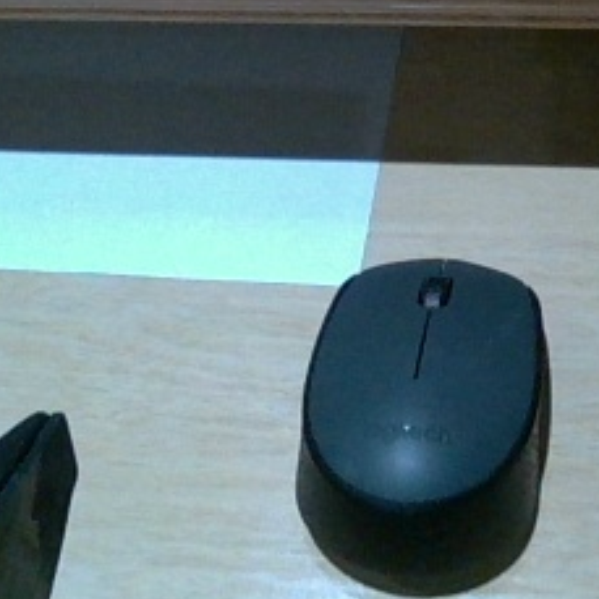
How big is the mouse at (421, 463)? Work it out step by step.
True size ≈ 9.0 cm
Endpoints: (410, 591), (439, 260)
Size in the image = √((439 - 410)² + (591 - 260)²) = 332 px
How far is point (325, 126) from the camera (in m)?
0.364
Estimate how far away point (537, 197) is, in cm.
33.5
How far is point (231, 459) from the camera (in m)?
0.278
